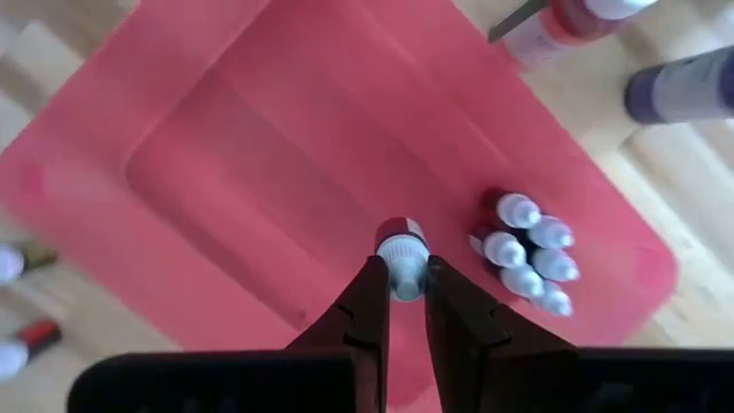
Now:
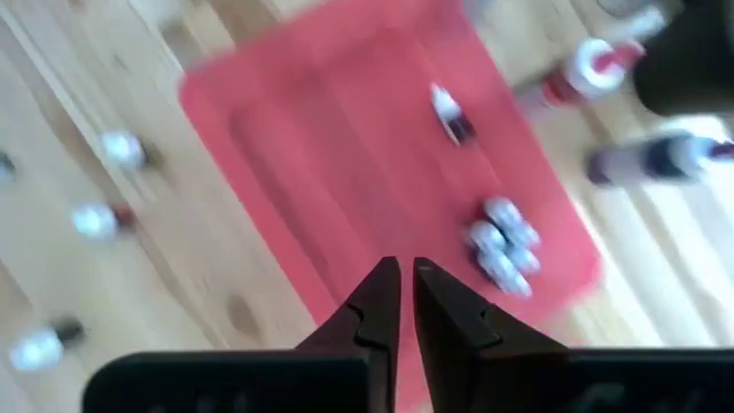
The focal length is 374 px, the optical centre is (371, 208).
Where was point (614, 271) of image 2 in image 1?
[682, 230]
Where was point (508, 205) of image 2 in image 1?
[524, 205]
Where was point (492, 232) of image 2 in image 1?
[508, 247]
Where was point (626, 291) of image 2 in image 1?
[702, 251]
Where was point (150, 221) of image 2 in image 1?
[82, 327]
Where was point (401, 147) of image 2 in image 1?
[362, 148]
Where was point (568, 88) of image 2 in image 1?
[584, 18]
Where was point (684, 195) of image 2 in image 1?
out of view
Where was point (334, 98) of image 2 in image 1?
[252, 107]
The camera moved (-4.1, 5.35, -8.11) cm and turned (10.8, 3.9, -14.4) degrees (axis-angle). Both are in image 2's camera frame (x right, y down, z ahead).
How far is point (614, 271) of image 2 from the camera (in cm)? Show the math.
Same point in image 1: (682, 230)
Lens distortion: small
With the camera's turn undone = (682, 230) rotated by (-10.8, -3.9, 14.4) degrees = (631, 373)
Shift in y = 373 - 271 = 102 px
Pixels from centre = 373 - 208 = 165 px
Depth = (focal length * move down - pixels from centre * move ahead) / shift = (374 * 5.35 - 165 * (-8.11)) / 102 = (2000.9 - (-1338.15)) / 102 = 3339.05 / 102 = 32.7 cm
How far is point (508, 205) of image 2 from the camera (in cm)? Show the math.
Same point in image 1: (524, 205)
Lens distortion: small
With the camera's turn undone = (524, 205) rotated by (-10.8, -3.9, 14.4) degrees = (486, 310)
Shift in y = 310 - 205 = 105 px
Pixels from centre = 310 - 208 = 102 px
Depth = (focal length * move down - pixels from centre * move ahead) / shift = (374 * 5.35 - 102 * (-8.11)) / 105 = (2000.9 - (-827.22)) / 105 = 2828.12 / 105 = 26.9 cm
